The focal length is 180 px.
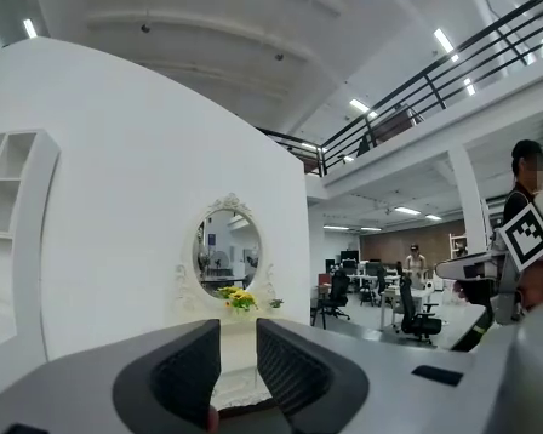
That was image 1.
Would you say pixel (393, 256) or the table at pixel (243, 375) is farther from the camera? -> pixel (393, 256)
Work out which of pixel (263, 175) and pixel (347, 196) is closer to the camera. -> pixel (263, 175)
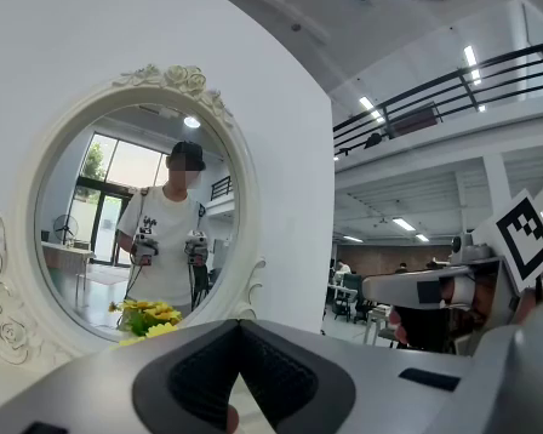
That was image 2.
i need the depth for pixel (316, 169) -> 0.7m
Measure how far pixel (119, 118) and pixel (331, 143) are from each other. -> 0.8m
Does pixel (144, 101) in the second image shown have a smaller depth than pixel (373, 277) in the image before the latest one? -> yep
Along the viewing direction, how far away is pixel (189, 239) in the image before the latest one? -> 1.0m
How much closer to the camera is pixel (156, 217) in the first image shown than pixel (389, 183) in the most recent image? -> 1.7m
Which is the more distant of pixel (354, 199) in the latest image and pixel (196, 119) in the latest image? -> pixel (354, 199) in the latest image
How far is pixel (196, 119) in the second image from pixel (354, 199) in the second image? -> 3.8m
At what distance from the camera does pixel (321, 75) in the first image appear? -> 3.9m
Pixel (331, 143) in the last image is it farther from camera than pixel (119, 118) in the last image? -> yep
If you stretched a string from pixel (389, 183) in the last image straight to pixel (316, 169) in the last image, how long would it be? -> 2.5m
